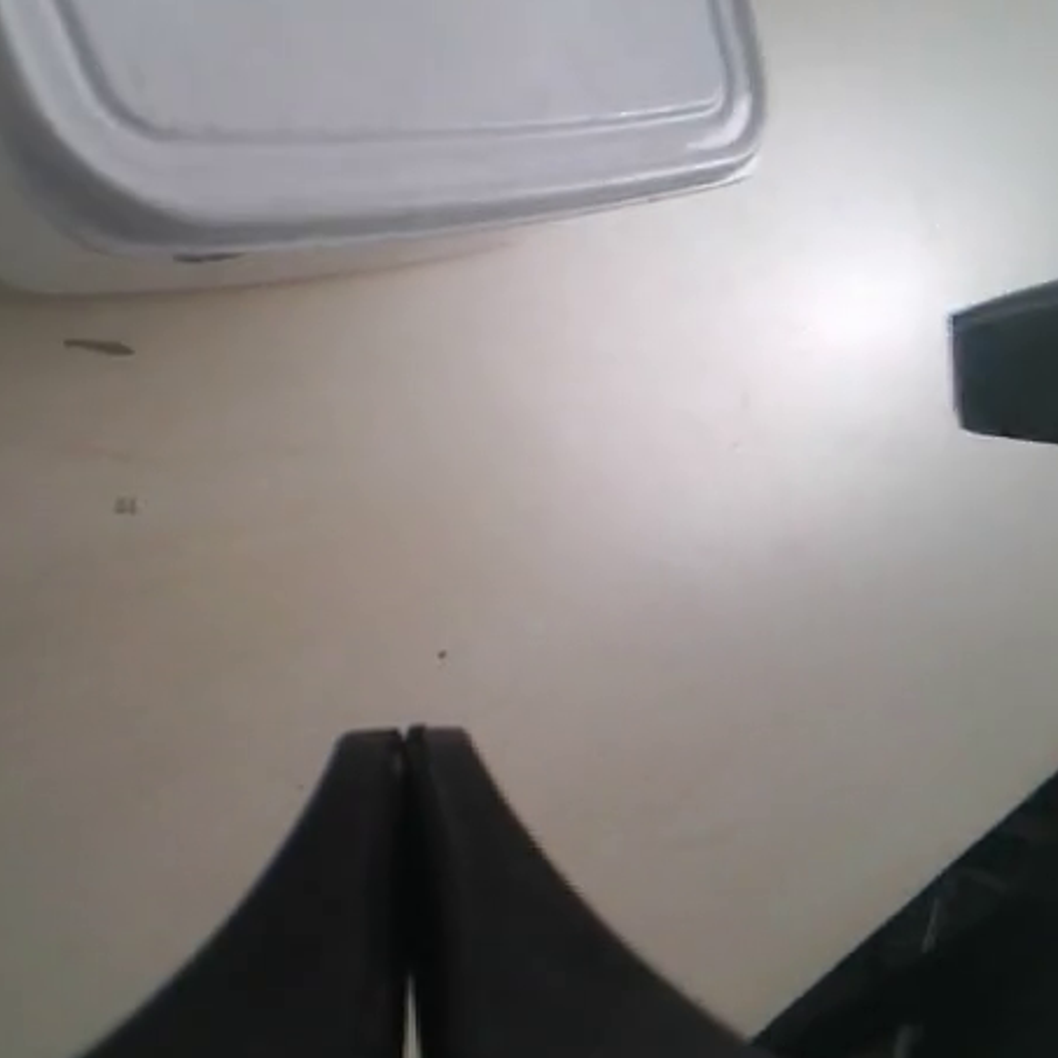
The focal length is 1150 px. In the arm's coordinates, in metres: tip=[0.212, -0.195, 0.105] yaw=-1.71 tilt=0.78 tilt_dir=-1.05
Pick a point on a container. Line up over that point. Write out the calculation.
Container: at (351, 117)
Going straight down, the gripper lands at: (13, 724)
Error right in the picture ≈ 0.033 m
Error up in the picture ≈ 0.104 m
Picture right, in the arm's axes = (cos(yaw), sin(yaw)) = (cos(-1.71), sin(-1.71)) = (-0.139, -0.990)
Picture up, in the arm's axes = (-sin(yaw), cos(yaw)) = (0.990, -0.139)
Move = error right × picture right + error up × picture up = 0.033 × (-0.139, -0.990) + 0.104 × (0.990, -0.139) = (0.098, -0.047) m
Goal = tip + move = (0.212, -0.195) + (0.098, -0.047) = (0.310, -0.242) m
Length of the move = √(0.098² + (-0.047)²) = 0.109 m
Already lined up (within 0.02 m)? 0.109 ≥ 0.02, so no
